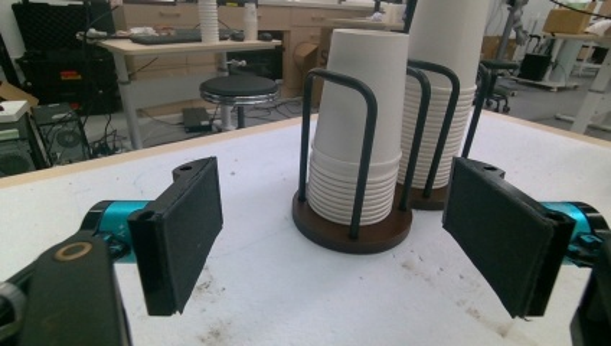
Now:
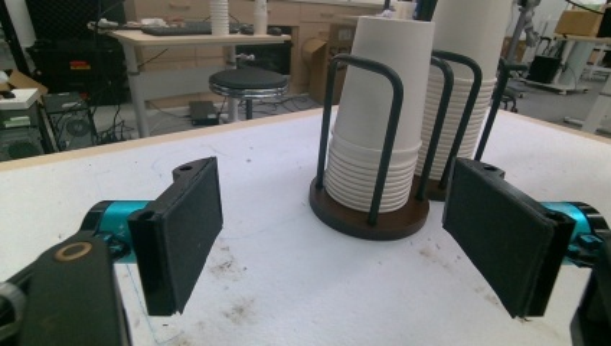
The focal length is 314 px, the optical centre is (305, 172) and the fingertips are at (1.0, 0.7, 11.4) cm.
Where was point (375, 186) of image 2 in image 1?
[354, 199]
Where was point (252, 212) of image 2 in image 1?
[234, 228]
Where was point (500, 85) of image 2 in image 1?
[485, 88]
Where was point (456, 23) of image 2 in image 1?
[433, 34]
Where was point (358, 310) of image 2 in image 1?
[337, 329]
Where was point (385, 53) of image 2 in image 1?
[359, 67]
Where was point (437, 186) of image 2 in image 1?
[421, 195]
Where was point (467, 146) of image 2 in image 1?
[450, 154]
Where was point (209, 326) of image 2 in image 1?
out of view
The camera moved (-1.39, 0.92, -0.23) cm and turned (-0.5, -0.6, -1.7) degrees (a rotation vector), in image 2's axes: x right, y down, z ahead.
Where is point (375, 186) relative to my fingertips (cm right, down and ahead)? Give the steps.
Match in image 1: (354, 199)
Lens distortion: small
Corrected for the turn = (354, 199) rotated by (0.5, 0.6, 1.7) degrees = (357, 198)
Disparity in x = 357 - 375 = -18 px
Pixels from centre = 357 - 305 = 52 px
Depth = (focal length * move right - pixels from centre * move ahead) / disparity = (314 * (-1.39) - 52 * (-0.23)) / (-18) = (-436.46 - (-11.96)) / (-18) = -424.5 / (-18) = 23.6 cm
Right of the camera = (x - centre x) * depth / focal length = (375 - 305) * 23.6 / 314 = 5.3 cm
Down from the camera = (y - centre y) * depth / focal length = (186 - 172) * 23.6 / 314 = 1.1 cm
Offset = (right, down, depth) - fingertips = (5.3, 1.1, 23.6) - (1.0, 0.7, 11.4) = (4.3, 0.4, 12.2) cm
Between the fingers? no
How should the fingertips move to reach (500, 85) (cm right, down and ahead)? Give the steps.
Match in image 1: (485, 88)
Lens distortion: small, but the shift is too small to rely on once the turn is undone
Estimated depth ~ 29.6 cm
Right of the camera ~ 18.6 cm
Down from the camera ~ -8.3 cm
Offset = (right, down, depth) - fingertips = (18.6, -8.3, 29.6) - (1.0, 0.7, 11.4) = (17.6, -9.0, 18.2) cm
Between the fingers? no
